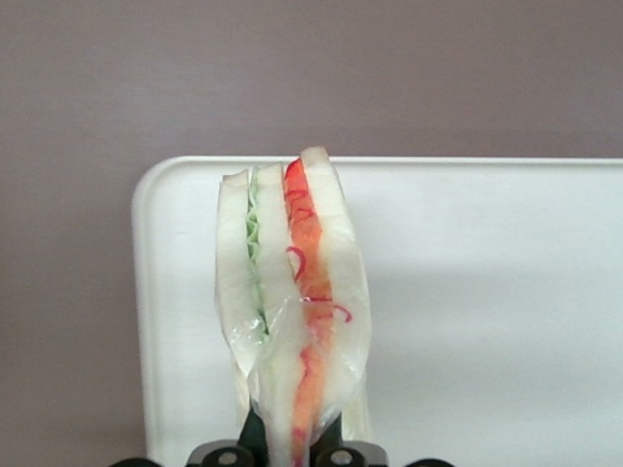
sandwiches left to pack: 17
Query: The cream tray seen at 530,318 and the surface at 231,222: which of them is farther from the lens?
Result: cream tray seen at 530,318
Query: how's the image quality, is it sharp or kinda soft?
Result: it's a bit soft and grainy, but the main things are still easy to make out.
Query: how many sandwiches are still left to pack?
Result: there are 17 sandwiches left to pack.
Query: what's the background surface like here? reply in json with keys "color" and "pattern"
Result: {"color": "greyish brown", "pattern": "plain"}
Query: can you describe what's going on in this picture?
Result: a gripper at the bottom of the view is holding a wrapped sandwich with white bread and green and orange-red layers. behind it there's a white tray with rounded corners on a plain surface.
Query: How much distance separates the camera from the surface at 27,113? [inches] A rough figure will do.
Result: 12
